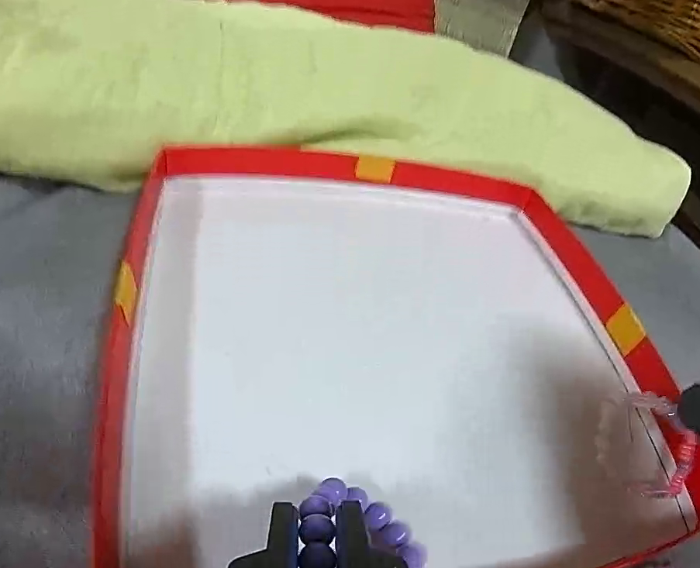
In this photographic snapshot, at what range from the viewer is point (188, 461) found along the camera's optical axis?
0.148 m

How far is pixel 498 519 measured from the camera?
0.518ft

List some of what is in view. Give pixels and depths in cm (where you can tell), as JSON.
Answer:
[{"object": "folded green cloth", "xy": [155, 87], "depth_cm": 26.0}, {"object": "purple bead bracelet", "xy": [319, 552]}]

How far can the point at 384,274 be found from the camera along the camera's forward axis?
256 millimetres

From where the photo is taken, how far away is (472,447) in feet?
0.593

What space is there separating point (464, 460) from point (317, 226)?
0.158m

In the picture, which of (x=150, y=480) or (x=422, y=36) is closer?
(x=150, y=480)

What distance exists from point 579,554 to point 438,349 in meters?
0.113

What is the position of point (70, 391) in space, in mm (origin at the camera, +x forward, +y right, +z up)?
(162, -111, -38)

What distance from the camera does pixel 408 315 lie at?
233mm

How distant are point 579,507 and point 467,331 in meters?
0.102

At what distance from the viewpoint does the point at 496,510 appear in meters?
0.161

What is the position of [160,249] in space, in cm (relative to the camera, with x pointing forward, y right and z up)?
(23.3, -9.7, 2.1)

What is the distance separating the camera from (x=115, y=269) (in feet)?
0.729

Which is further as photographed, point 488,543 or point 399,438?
point 399,438

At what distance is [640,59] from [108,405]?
2.832ft

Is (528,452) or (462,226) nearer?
(528,452)

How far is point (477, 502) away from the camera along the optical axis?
16.2 centimetres
